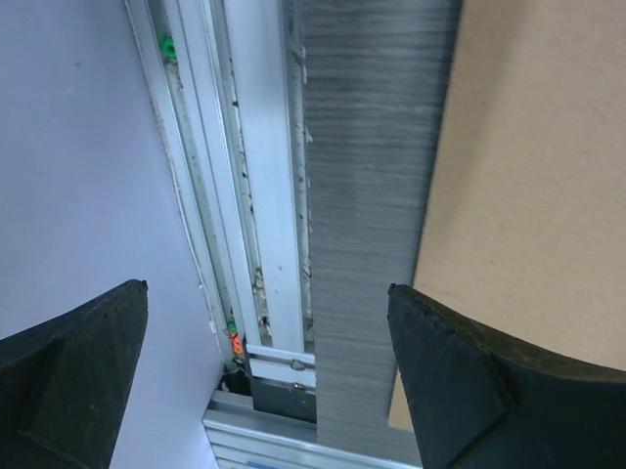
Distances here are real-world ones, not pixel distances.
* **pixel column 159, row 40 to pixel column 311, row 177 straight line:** 99 mm
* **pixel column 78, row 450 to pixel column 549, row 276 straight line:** 175 mm
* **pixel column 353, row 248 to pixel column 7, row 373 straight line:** 142 mm
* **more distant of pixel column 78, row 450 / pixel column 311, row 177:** pixel column 311, row 177
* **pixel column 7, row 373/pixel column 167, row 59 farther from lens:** pixel column 167, row 59
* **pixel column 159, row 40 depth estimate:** 190 mm
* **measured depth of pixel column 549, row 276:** 178 mm
